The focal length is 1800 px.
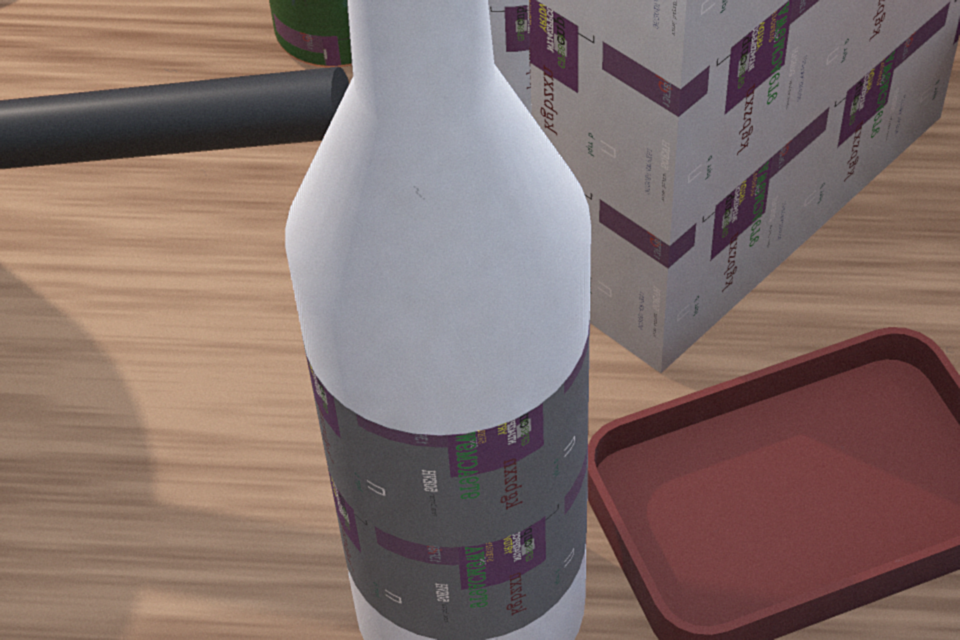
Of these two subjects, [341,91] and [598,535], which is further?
[598,535]

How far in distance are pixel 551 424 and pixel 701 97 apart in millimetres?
132

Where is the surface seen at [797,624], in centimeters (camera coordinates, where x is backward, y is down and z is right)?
(-57.7, 9.8, 10.2)

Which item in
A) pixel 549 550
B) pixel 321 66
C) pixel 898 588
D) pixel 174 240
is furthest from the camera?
pixel 321 66

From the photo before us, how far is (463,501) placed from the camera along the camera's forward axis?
0.477 meters

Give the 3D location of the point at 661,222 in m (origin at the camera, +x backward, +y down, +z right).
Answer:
(-0.583, -0.032, 0.059)

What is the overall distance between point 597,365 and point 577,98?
0.115 meters

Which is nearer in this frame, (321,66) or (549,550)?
(549,550)

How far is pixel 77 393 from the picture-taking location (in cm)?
65.0

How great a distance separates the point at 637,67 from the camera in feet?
1.774

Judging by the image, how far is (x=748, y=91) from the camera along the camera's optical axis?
568 millimetres

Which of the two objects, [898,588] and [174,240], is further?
[174,240]

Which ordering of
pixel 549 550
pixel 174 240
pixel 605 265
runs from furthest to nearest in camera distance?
pixel 174 240
pixel 605 265
pixel 549 550

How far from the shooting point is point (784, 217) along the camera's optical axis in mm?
650

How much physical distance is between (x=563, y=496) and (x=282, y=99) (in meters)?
0.147

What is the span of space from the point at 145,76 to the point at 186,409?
6.84 inches

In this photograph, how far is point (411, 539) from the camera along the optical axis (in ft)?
1.625

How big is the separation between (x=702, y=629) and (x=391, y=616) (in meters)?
0.099

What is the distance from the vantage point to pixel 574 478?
505 mm

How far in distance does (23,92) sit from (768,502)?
0.355 metres

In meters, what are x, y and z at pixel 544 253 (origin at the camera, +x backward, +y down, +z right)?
(-0.424, -0.016, 0.015)

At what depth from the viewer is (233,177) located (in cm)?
71.2

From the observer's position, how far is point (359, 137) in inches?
15.94
